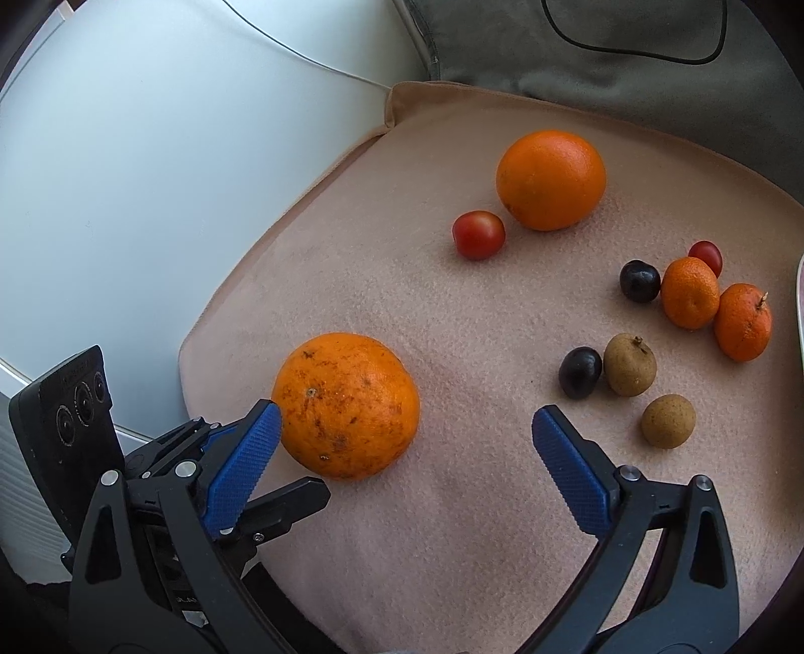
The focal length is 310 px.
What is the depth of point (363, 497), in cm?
13.7
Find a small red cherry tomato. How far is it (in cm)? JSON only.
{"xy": [478, 232], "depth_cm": 17.0}
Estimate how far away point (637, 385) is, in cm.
10.0
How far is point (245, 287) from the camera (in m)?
0.268
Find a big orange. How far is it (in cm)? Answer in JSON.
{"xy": [344, 394], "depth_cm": 11.8}
